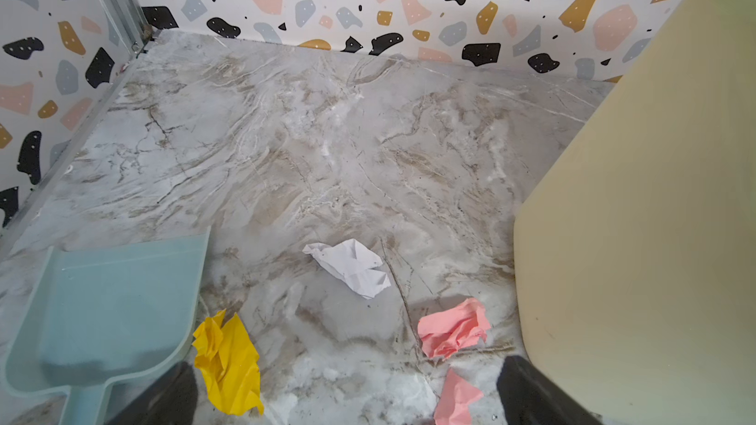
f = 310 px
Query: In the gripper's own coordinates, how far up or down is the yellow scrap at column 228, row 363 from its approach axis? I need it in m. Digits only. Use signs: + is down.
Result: 0.116
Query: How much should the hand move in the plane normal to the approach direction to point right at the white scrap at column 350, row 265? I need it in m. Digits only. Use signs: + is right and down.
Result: (0.007, 0.078)
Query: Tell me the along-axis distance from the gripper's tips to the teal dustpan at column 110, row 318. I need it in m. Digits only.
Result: 0.123
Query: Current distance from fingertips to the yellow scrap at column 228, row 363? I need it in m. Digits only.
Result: 0.173
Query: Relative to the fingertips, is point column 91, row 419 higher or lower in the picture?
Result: lower
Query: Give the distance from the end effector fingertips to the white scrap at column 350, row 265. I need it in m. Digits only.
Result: 0.176
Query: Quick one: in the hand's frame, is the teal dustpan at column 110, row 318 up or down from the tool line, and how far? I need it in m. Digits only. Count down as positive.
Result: 0.099
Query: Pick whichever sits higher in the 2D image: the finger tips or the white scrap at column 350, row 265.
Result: the white scrap at column 350, row 265
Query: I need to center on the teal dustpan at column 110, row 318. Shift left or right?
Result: left
